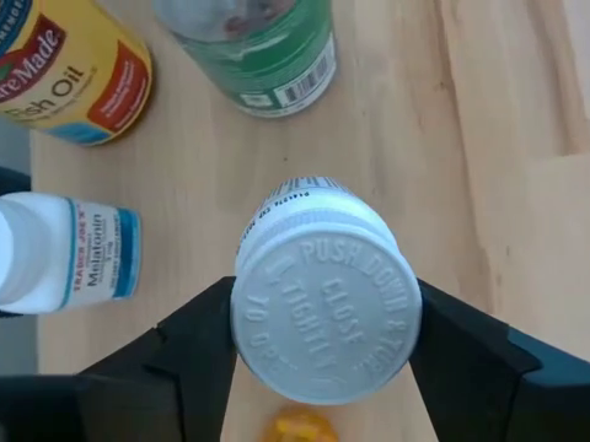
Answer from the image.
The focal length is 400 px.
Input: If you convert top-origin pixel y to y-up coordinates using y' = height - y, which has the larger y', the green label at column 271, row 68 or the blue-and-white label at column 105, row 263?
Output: The green label.
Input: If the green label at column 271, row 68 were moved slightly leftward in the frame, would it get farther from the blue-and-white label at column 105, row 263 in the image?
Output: No.
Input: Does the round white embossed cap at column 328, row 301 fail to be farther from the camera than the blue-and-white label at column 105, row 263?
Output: Yes.
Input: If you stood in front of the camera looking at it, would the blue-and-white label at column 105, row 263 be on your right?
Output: Yes.
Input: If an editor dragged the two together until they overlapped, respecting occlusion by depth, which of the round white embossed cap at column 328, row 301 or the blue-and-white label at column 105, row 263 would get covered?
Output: The blue-and-white label.
